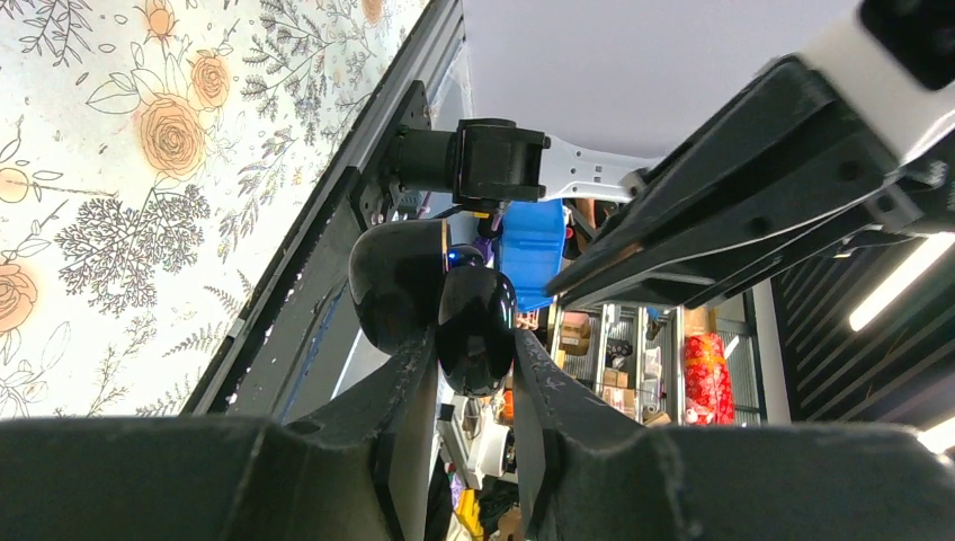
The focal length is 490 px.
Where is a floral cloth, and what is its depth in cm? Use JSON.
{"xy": [711, 405], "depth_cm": 373.0}
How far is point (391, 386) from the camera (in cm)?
9.5
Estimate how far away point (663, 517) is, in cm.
3.4
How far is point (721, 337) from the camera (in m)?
4.452
